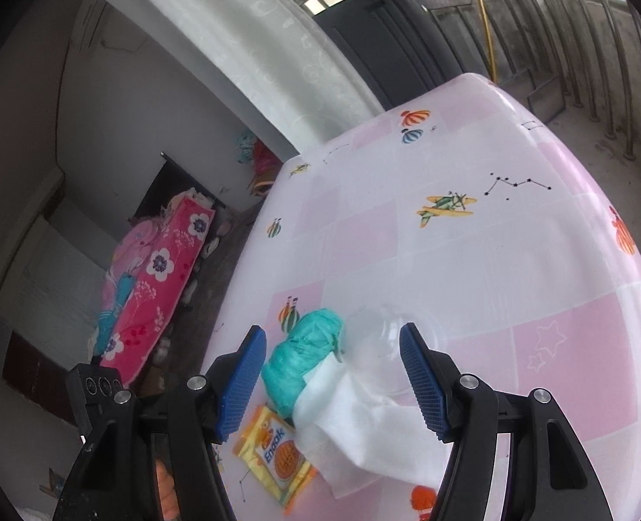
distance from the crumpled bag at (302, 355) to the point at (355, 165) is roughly 34.8 centimetres
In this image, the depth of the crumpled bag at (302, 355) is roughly 21.1 centimetres.
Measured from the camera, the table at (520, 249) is 17.3 centimetres away.
